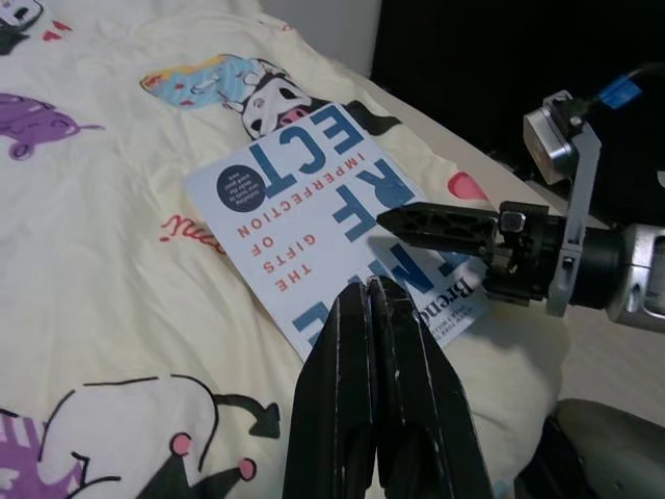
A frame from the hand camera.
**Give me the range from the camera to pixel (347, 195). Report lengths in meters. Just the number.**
0.330

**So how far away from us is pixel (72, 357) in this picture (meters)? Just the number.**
0.243

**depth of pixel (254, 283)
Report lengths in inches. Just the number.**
12.0

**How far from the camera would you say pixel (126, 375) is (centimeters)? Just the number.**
24.1

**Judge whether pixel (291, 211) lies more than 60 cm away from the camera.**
nope

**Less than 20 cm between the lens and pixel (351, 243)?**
nope

